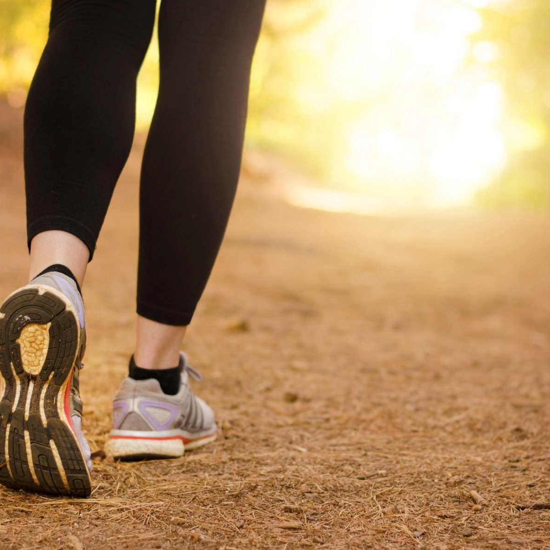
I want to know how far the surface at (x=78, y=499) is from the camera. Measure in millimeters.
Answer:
843 millimetres.
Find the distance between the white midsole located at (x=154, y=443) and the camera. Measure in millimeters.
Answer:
966 millimetres.
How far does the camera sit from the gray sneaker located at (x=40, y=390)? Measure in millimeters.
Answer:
817 millimetres.
